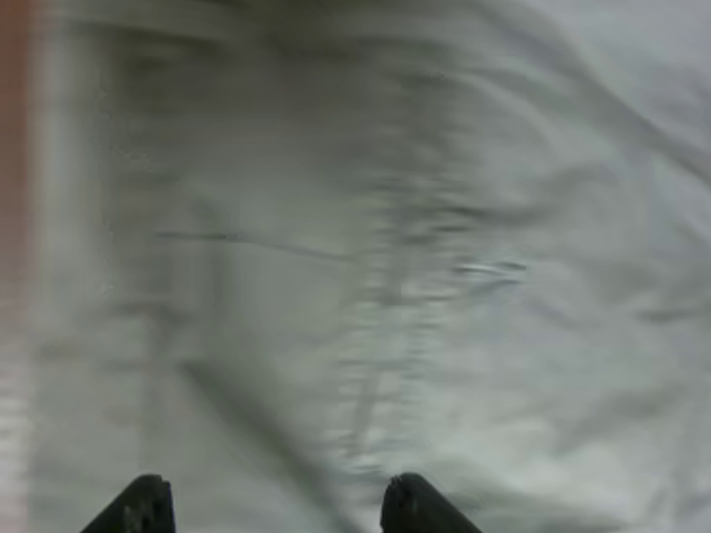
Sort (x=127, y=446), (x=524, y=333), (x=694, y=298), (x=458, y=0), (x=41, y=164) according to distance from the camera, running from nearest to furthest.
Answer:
(x=41, y=164) < (x=127, y=446) < (x=458, y=0) < (x=524, y=333) < (x=694, y=298)

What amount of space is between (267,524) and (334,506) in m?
0.026

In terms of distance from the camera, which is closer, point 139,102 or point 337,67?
point 139,102

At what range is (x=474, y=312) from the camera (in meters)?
0.244

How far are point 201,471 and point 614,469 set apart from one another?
17.6 cm

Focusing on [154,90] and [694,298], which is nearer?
[154,90]

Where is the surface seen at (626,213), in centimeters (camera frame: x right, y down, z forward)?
(10.5, -2.1, 26.2)

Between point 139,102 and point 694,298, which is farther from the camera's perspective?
point 694,298

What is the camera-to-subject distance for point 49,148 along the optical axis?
0.607 ft

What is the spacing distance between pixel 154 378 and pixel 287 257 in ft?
0.198

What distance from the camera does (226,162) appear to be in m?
0.205

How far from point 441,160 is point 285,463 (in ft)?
0.402

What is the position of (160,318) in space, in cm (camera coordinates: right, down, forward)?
(-6.5, 1.7, 20.4)

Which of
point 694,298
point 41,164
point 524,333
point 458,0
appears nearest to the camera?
point 41,164

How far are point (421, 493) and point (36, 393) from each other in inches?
6.15

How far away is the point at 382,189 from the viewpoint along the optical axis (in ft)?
0.738

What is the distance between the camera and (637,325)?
0.272 metres

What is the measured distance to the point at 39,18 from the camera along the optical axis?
0.589 feet

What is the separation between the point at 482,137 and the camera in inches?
9.27

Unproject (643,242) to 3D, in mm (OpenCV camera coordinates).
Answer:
(114, -9, 267)

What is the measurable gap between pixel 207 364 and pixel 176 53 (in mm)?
102

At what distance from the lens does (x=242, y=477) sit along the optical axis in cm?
22.1

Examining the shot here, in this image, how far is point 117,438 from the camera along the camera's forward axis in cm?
20.4
